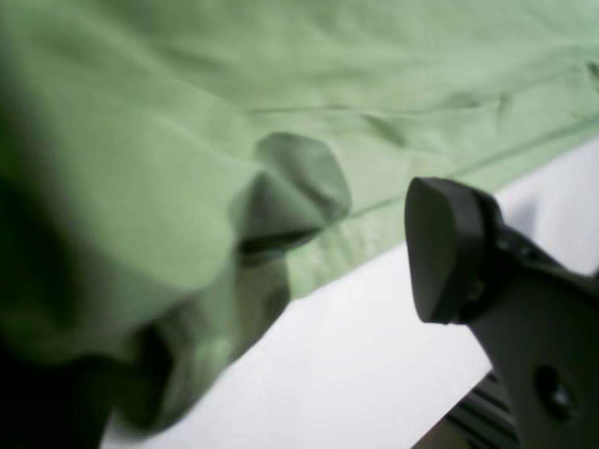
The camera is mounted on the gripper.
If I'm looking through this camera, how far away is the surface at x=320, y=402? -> Its depth is about 18.3 centimeters.
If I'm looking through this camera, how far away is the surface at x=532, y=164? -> Its depth is about 25.9 centimeters.
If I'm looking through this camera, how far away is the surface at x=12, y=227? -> Its depth is about 9.3 centimeters.
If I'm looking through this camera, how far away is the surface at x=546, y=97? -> Its depth is about 24.9 centimeters.
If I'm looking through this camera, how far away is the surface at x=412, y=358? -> Its depth is about 22.3 centimeters.
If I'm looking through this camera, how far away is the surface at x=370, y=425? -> Its depth is about 21.2 centimeters.
